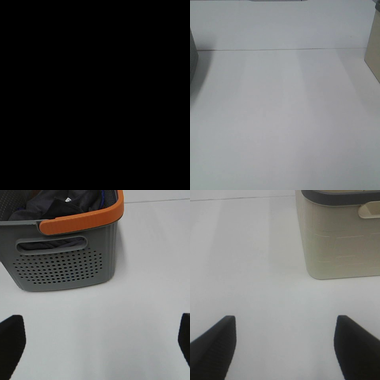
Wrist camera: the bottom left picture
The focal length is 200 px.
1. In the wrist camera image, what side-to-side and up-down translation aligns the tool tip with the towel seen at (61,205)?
97 mm left, 63 mm up
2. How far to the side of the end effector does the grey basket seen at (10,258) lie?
162 mm left
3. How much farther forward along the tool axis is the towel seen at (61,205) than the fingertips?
432 mm
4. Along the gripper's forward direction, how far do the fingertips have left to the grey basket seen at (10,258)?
249 mm
